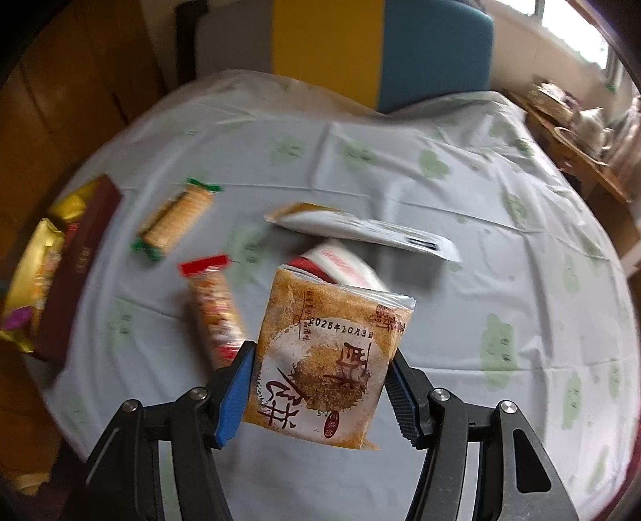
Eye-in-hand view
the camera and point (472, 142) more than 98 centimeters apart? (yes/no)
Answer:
No
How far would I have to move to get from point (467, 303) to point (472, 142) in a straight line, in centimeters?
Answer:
Roughly 50.5 centimeters in a straight line.
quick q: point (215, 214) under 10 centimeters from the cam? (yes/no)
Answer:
No
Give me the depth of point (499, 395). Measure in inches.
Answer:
It's about 5.6 inches away.
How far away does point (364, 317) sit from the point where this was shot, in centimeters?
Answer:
I'd say 10.1 centimeters.
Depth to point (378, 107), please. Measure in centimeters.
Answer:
66.0 centimeters or so.
